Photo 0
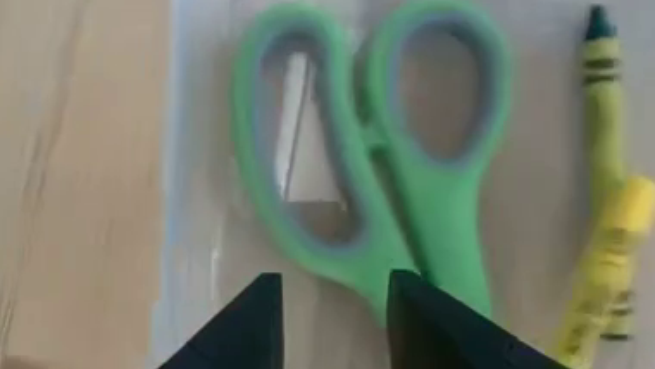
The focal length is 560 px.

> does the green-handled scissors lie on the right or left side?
right
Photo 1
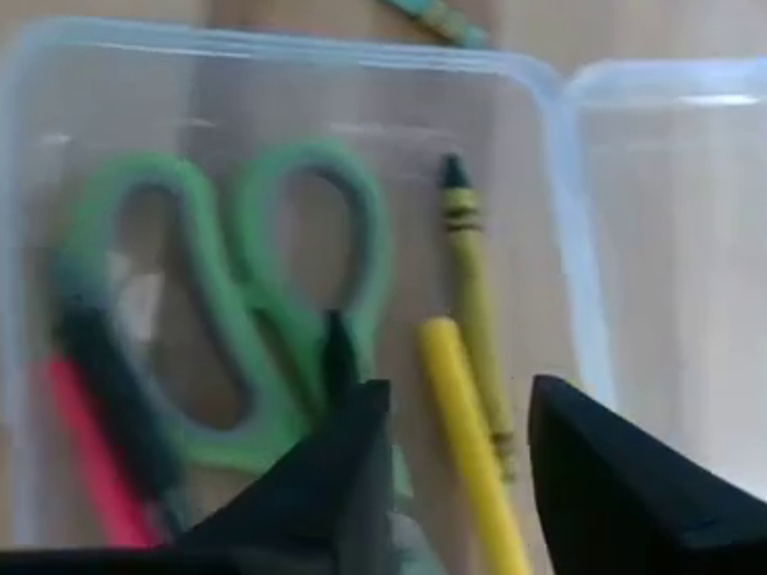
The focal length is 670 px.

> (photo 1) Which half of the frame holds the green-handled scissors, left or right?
left
